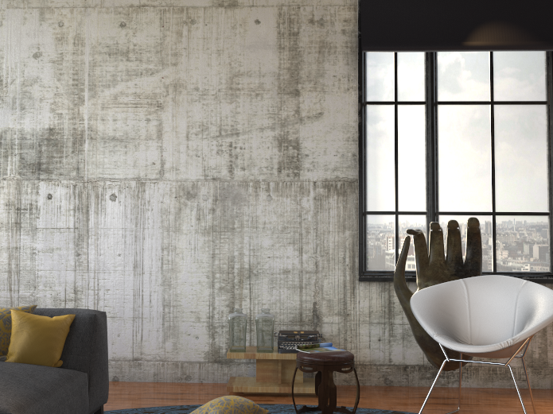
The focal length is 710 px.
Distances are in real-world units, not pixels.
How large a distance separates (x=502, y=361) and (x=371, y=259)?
147cm

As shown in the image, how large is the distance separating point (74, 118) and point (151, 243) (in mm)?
1399

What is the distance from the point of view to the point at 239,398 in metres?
4.70

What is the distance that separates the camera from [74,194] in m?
6.52

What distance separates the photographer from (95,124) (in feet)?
21.5

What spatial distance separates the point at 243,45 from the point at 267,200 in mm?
1479

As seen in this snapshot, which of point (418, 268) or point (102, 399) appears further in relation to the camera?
point (418, 268)

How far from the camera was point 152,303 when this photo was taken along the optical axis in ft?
21.2

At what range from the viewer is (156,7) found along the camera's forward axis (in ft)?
21.8

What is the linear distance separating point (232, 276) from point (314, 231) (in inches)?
33.7

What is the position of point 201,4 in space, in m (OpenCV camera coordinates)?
(-0.71, -1.92, 6.65)

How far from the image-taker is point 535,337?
6.43 m

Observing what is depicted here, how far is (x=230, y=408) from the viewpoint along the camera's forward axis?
4.59m

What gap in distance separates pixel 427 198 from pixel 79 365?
380cm

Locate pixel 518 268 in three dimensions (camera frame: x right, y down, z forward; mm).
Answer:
(2216, 562, 6579)

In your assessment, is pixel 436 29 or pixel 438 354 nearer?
pixel 438 354

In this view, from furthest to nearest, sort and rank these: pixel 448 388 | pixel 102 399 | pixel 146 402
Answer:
pixel 448 388, pixel 146 402, pixel 102 399

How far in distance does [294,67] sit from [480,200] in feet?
6.96

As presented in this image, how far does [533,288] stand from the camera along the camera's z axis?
16.7ft

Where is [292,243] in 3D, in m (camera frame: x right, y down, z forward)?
(0.14, 0.34, 6.49)

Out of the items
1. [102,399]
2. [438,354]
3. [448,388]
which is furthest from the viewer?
[448,388]

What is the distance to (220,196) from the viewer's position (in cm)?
652

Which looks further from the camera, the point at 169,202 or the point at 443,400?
the point at 169,202
